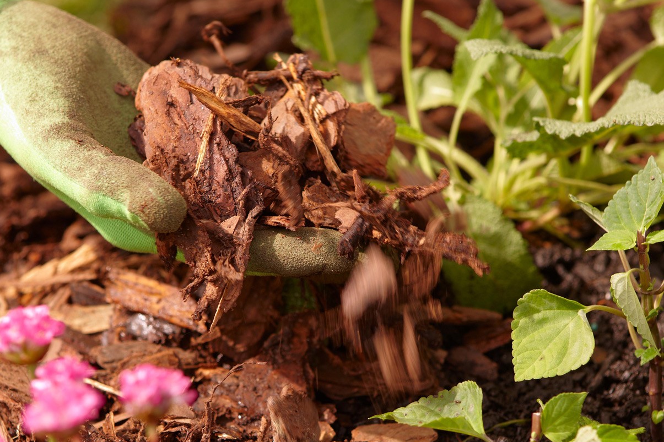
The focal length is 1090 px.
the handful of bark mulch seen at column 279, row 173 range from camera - 0.499 metres.
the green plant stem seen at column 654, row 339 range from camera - 0.463 metres.
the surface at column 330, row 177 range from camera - 0.516 metres.
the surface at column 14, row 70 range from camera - 0.525 metres.
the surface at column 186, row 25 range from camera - 0.861 metres.
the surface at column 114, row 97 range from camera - 0.564 metres.
